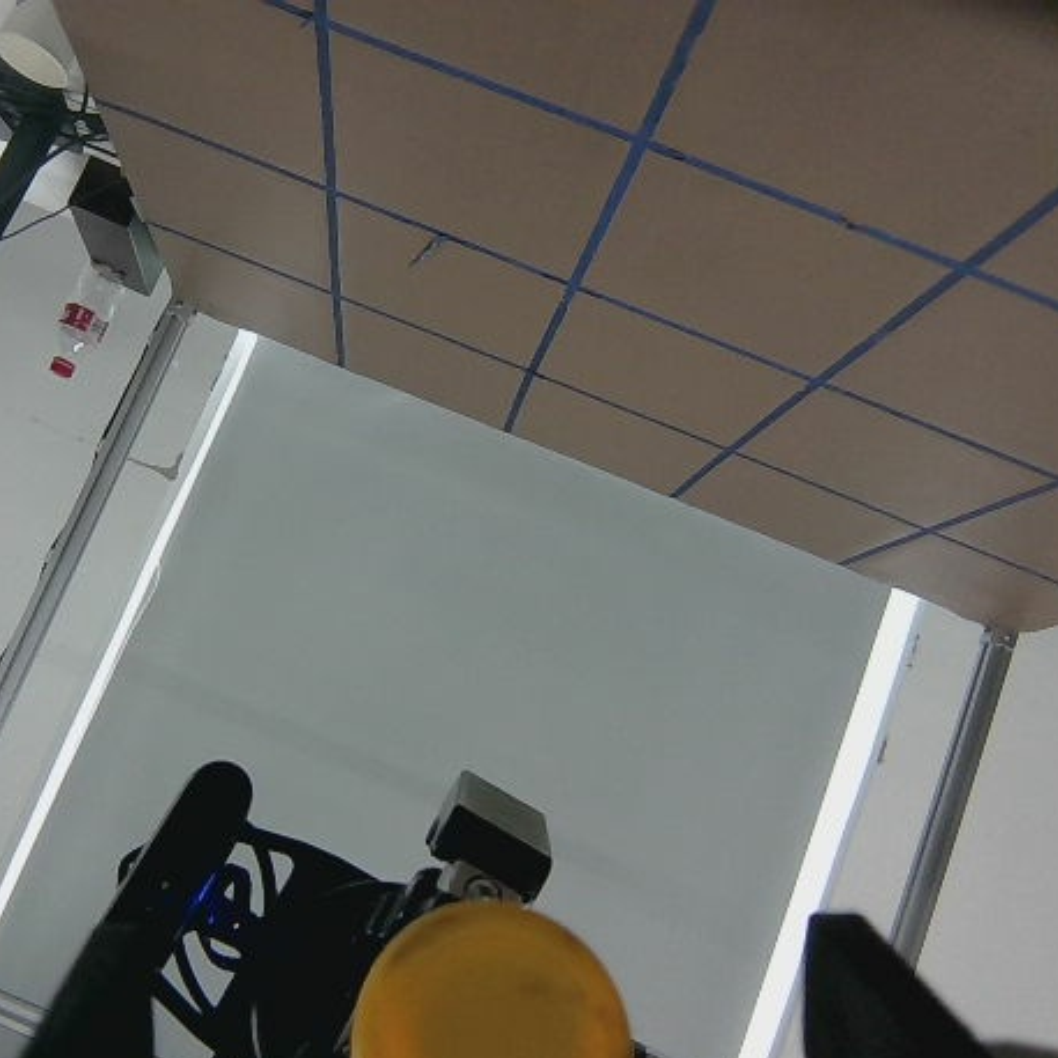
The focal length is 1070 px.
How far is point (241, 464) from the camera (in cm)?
258.1
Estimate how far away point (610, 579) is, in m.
2.49
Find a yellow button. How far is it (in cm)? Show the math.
Location: (487, 1012)
Edge pixels: (357, 1007), (621, 1007)
Size in the image = 621 - 357 = 264 px
Actual size: about 3.8 cm
Depth = focal length * actual size / size in the image = 1070 * 3.8 / 264 = 15.4 cm
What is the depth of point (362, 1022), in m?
0.15
